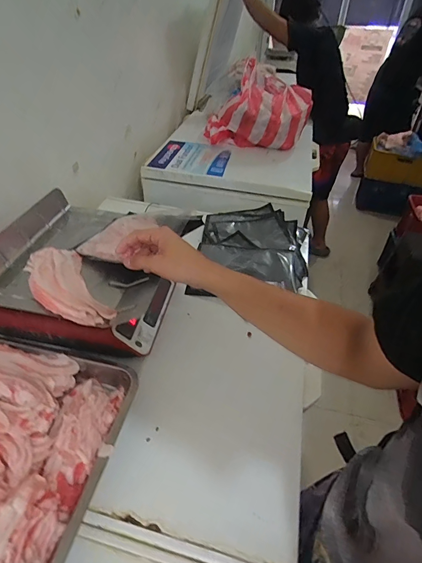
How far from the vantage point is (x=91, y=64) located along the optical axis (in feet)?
4.104

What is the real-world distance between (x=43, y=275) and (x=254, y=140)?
104.8cm

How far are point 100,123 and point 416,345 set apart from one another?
130.0 cm

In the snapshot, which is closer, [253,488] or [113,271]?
[253,488]

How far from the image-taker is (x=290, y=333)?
0.481 meters

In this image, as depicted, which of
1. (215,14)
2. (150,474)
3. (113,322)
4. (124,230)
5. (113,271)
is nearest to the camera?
(150,474)

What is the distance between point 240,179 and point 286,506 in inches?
39.56

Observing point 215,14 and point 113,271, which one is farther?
point 215,14

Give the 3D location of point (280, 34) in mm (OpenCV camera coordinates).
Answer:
(323, -1151, 1584)

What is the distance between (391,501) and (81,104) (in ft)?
4.534

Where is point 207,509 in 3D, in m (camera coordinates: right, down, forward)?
(-0.005, 0.316, 0.493)

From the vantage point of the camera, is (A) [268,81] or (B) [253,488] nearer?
(B) [253,488]

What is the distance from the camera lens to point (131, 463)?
52.2cm

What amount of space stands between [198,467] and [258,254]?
1.717 feet

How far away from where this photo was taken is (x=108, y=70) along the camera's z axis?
129.5cm

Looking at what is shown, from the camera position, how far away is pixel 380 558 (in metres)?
0.348

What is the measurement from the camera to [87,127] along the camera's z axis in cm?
125.6

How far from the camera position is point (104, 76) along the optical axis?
1.291 m

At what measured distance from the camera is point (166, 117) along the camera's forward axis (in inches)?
63.27

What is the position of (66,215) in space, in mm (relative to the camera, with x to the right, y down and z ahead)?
(-347, -158, 819)

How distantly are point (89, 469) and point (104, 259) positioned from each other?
1.209 ft

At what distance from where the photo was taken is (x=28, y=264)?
667 mm

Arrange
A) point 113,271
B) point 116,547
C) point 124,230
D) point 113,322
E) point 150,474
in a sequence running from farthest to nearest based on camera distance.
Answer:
1. point 124,230
2. point 113,271
3. point 113,322
4. point 150,474
5. point 116,547
